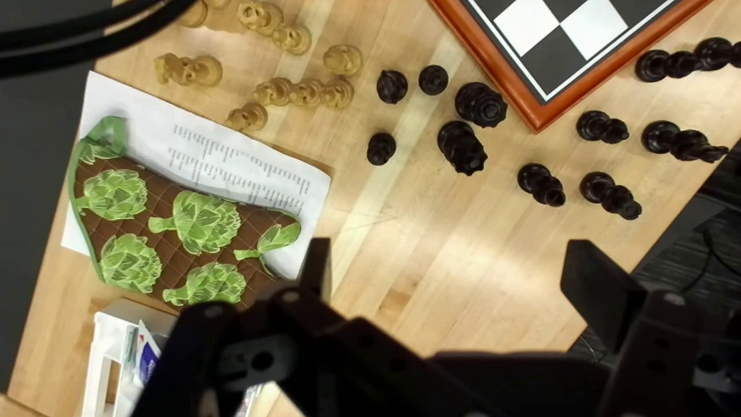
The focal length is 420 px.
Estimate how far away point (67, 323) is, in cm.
54.1
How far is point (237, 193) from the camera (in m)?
0.460
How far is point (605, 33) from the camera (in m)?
0.363
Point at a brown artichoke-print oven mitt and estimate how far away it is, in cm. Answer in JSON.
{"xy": [178, 241], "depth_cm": 46.4}
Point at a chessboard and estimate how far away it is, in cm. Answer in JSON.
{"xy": [551, 47], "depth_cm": 37.1}
